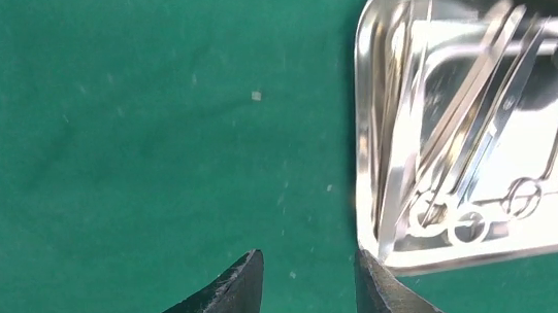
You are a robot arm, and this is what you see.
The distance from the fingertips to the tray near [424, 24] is 0.13 m.
